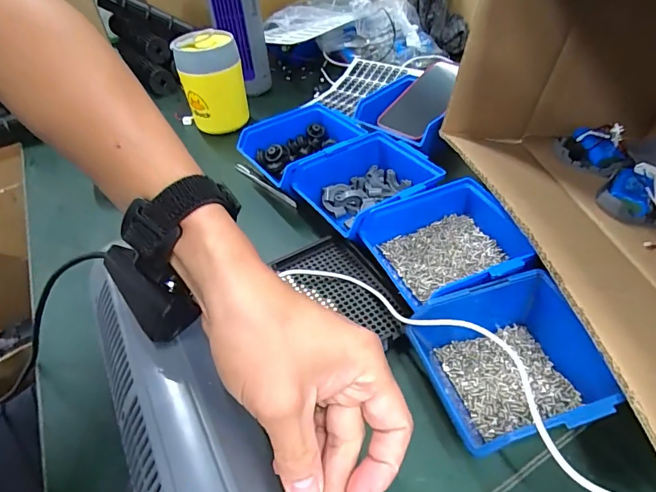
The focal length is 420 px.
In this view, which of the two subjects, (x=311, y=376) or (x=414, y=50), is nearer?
(x=311, y=376)

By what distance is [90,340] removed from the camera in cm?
38.5

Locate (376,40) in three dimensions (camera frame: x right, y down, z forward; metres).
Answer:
(0.091, -0.385, 0.786)

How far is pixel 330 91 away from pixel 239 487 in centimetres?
68.6

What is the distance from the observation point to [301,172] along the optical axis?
48.5 centimetres

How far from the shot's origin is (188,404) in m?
0.259

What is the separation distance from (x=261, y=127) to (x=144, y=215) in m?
0.345

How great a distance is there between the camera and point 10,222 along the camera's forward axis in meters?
1.033

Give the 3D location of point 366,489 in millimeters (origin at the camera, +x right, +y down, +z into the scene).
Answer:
(20, 126, 218)

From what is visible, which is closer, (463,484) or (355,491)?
(355,491)

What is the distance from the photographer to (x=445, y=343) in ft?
1.172

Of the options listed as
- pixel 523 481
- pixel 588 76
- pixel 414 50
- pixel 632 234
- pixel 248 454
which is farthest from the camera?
pixel 414 50

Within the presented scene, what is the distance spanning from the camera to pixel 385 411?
0.738 ft

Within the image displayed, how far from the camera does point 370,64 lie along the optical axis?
0.779m

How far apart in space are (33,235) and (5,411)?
21.2cm

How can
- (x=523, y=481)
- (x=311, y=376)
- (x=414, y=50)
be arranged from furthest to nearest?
1. (x=414, y=50)
2. (x=523, y=481)
3. (x=311, y=376)

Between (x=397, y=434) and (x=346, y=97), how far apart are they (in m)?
0.626

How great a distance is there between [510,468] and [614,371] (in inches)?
3.82

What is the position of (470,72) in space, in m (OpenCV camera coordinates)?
(0.159, -0.193, 0.469)

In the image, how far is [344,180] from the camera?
0.515 metres

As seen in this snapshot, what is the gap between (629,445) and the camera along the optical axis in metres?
0.304

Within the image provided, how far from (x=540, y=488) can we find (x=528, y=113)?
15.75 inches
